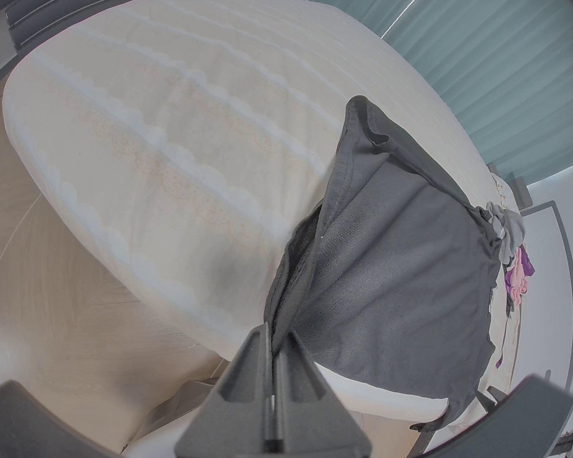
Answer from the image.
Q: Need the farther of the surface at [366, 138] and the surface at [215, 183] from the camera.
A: The surface at [366, 138].
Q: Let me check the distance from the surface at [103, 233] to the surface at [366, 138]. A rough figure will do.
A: 26 centimetres.
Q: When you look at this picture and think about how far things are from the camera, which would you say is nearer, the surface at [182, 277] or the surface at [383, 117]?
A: The surface at [182, 277].
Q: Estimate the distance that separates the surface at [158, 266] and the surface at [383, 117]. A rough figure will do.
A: 29 centimetres.
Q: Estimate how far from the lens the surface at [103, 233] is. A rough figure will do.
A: 9 centimetres.
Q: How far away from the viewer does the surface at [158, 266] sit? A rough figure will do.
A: 10 centimetres.
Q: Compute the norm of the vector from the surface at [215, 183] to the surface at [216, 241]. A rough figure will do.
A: 4 centimetres.
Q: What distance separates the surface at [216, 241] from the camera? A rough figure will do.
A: 12 centimetres.
